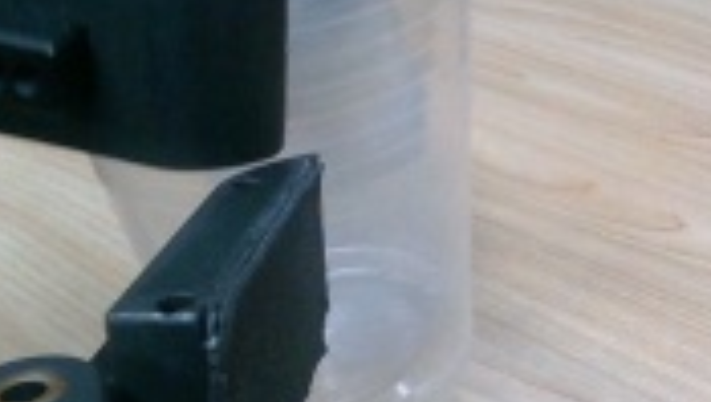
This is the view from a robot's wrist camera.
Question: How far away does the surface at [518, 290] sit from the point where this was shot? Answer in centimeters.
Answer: About 31.7 cm

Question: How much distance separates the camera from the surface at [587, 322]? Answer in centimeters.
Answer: About 30.0 cm

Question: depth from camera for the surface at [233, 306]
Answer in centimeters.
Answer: About 7.4 cm

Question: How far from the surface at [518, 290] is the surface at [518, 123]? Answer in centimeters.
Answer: About 10.9 cm

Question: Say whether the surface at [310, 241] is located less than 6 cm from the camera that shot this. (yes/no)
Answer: No

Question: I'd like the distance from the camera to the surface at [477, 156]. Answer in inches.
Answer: About 15.3 in

